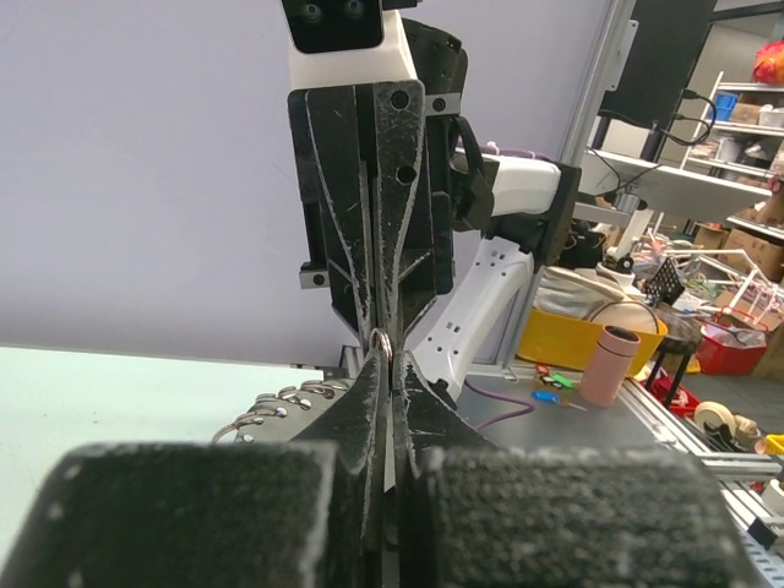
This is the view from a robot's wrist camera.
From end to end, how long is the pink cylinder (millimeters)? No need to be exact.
approx. 144 mm

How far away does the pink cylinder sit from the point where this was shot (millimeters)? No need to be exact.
approx. 808 mm

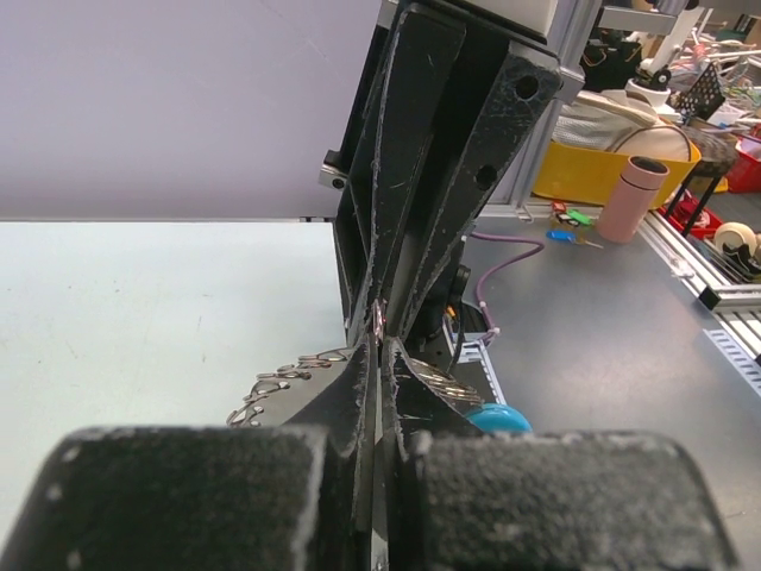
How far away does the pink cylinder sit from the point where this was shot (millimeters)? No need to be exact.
approx. 720 mm

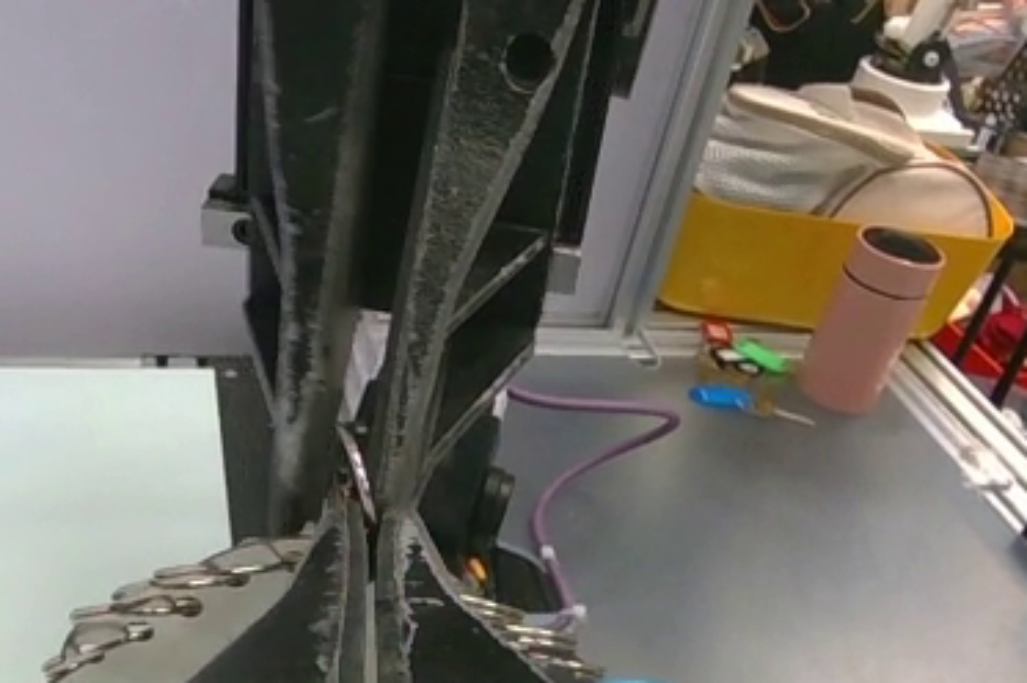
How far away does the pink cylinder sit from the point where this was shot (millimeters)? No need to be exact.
approx. 775 mm

